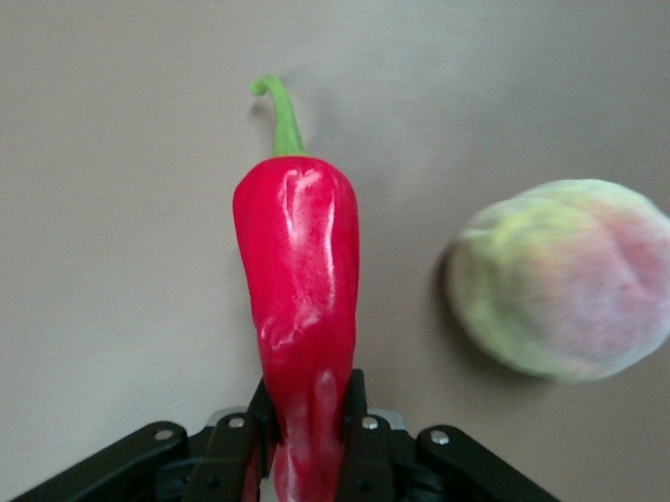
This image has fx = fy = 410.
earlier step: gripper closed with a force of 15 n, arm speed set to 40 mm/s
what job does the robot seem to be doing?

it seems to be picking up or moving a red pepper.

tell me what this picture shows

a black gripper is holding a shiny red pepper with a green stem over a plain grayish surface, with a blurry peach off to the right.

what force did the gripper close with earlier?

15 n

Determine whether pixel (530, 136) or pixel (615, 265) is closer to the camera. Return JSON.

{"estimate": "pixel (615, 265)"}

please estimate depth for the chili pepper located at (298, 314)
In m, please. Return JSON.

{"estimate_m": 0.129}

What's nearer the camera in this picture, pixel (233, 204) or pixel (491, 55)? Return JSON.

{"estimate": "pixel (233, 204)"}

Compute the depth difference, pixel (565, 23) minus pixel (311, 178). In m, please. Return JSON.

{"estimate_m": 0.053}

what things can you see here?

red pepper, peach, black gripper, plain grayish surface

